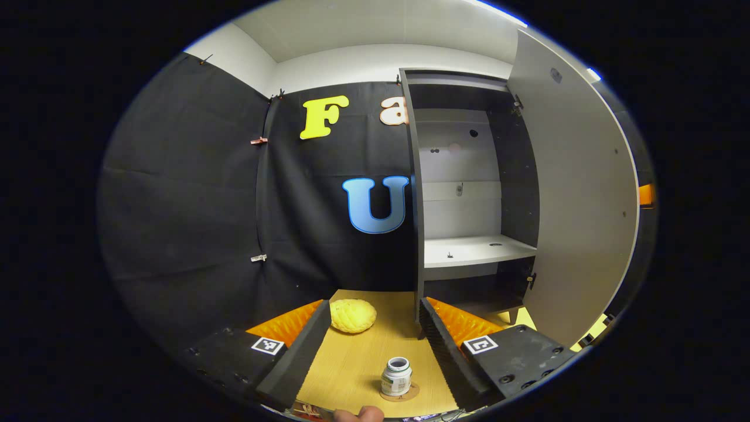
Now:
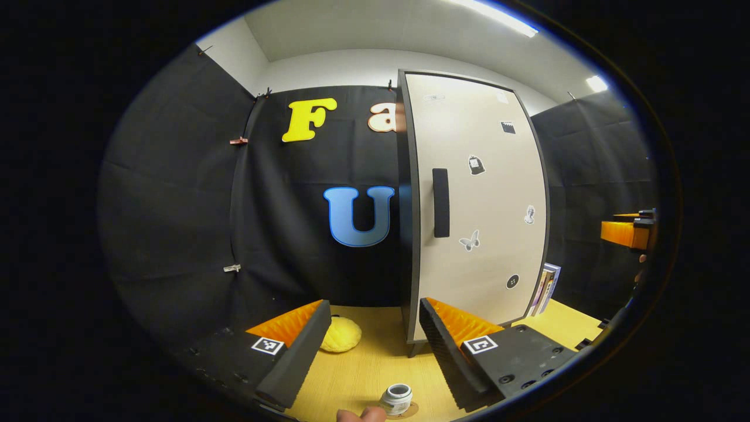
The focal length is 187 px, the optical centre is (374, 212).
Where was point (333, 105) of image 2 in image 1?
[345, 102]
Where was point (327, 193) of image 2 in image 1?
[345, 185]
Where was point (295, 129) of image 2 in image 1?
[311, 127]
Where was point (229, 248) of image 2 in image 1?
[256, 240]
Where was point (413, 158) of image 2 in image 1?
[415, 151]
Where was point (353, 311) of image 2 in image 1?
[369, 295]
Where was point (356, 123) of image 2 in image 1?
[369, 118]
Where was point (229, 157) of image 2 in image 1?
[251, 157]
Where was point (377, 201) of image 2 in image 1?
[393, 190]
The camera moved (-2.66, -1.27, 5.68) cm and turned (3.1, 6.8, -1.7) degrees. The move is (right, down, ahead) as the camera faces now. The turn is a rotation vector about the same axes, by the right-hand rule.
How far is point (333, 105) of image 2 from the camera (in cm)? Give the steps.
In image 1: (345, 102)
Lens distortion: too large to triangulate
Depth by eye ≈ 80.8 cm
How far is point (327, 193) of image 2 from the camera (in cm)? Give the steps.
In image 1: (345, 185)
Lens distortion: small
Without the rotation = (345, 185) rotated by (-3.1, -6.8, 1.7) degrees = (323, 194)
Disparity in x = 323 − 327 = -4 px, too small to triangulate
Depth by eye ≈ 79.9 cm
